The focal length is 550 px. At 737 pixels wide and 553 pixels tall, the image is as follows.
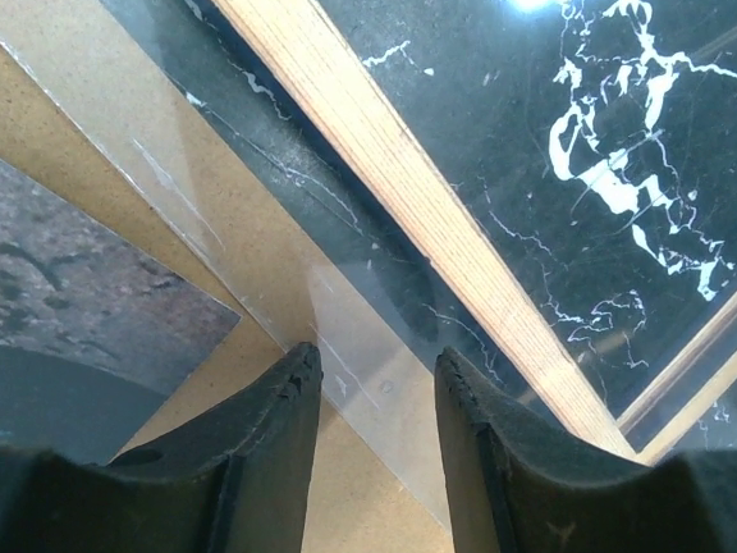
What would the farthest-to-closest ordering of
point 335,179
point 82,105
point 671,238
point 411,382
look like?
point 671,238, point 411,382, point 335,179, point 82,105

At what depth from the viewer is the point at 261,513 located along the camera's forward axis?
0.079m

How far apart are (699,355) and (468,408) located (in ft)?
0.568

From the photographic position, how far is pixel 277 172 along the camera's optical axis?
0.434 feet

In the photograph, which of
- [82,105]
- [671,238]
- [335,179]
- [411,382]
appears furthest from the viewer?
[671,238]

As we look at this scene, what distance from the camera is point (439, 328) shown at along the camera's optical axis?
168mm

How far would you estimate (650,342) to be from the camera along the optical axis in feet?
0.720

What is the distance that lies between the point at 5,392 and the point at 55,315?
2.2cm

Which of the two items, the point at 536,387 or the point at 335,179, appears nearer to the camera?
the point at 335,179

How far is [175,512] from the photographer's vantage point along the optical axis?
1.87 inches

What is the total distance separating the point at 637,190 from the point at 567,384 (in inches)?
2.79

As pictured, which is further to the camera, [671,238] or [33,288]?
[671,238]

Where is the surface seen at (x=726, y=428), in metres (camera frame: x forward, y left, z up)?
(0.270, -0.181, -0.077)

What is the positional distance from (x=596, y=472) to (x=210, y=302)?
0.093m

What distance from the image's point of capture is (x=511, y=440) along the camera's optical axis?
8.1 centimetres

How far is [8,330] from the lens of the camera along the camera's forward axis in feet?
0.392

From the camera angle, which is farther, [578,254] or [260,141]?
[578,254]

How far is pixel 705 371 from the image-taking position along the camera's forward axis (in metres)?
0.217

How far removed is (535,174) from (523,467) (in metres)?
0.119

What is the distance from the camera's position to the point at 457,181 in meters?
0.157

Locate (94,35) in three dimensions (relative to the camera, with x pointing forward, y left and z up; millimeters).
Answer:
(108, 53, 47)

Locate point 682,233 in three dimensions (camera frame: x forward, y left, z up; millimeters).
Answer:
(204, -119, 16)
